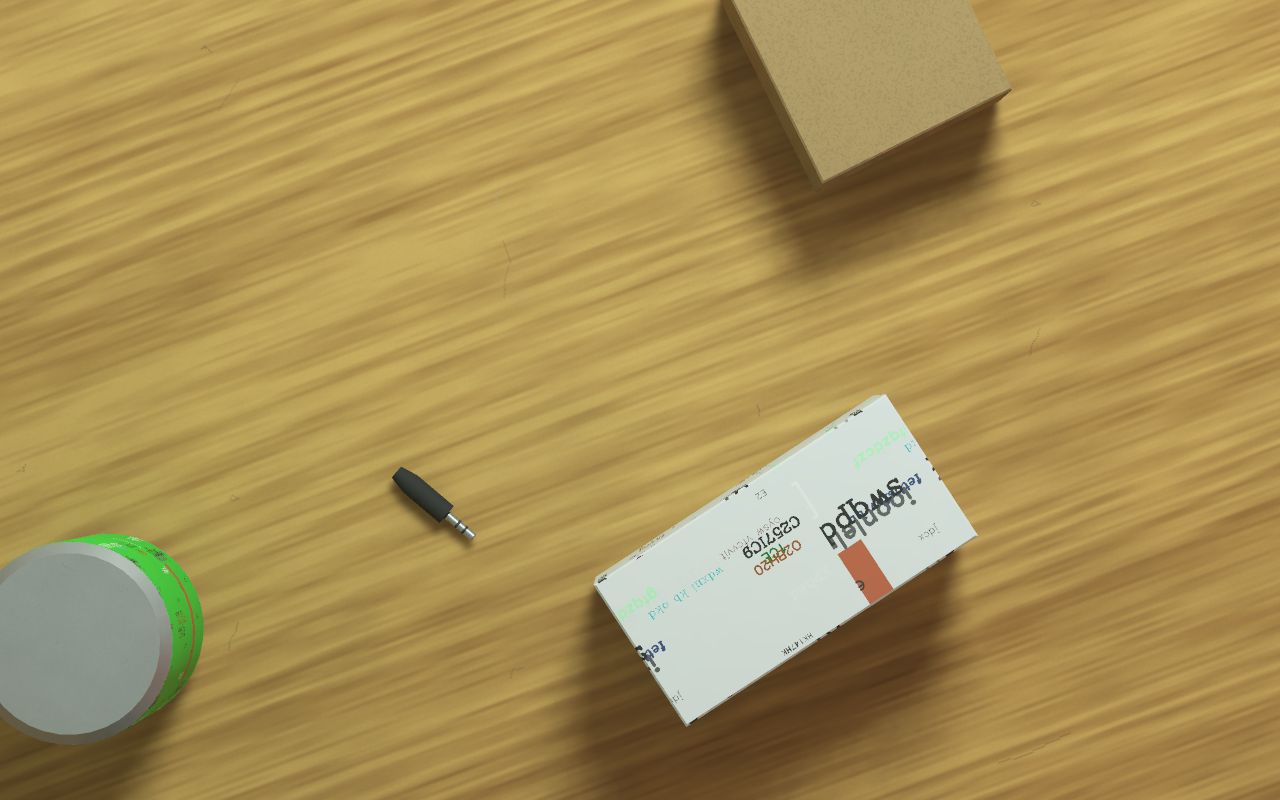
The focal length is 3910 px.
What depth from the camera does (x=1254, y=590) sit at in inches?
60.15

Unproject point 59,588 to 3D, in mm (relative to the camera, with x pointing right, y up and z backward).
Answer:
(-211, -68, -1418)

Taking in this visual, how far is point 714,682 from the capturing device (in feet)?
4.752

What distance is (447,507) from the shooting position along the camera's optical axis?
152.0cm

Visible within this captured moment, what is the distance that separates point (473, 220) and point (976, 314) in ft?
0.657

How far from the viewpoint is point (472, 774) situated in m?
1.527

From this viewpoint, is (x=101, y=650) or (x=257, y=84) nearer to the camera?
(x=101, y=650)

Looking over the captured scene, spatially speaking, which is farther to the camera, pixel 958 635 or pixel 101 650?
pixel 958 635

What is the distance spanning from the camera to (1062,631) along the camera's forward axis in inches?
60.15

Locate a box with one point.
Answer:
[784, 558]

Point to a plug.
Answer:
(429, 500)

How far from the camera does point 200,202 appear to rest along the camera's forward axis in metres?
1.529

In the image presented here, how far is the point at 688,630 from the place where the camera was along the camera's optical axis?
4.752 feet

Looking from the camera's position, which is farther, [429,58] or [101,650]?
[429,58]

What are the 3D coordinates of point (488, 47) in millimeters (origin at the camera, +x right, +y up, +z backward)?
(-59, 138, -1529)

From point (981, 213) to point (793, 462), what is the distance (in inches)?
5.78

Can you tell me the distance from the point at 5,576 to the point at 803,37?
0.358m

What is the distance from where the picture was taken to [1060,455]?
5.014 feet

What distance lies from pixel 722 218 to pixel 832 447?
12.6cm
